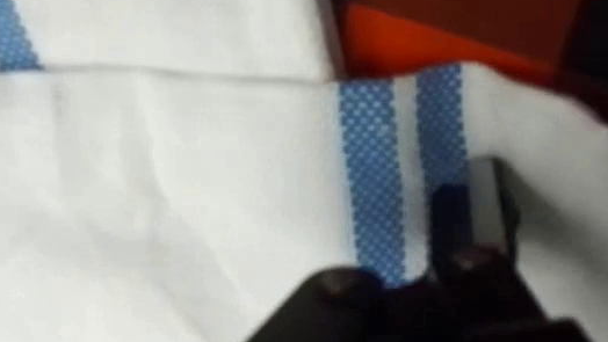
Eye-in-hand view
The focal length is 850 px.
- Find the depth of point [380, 115].
- 0.157 meters
- Tell me the distance from the viewpoint to point [312, 13].
- 0.157 meters
- Looking from the camera, how much further away is point [179, 303] than point [603, 154]?
- 0.045 meters
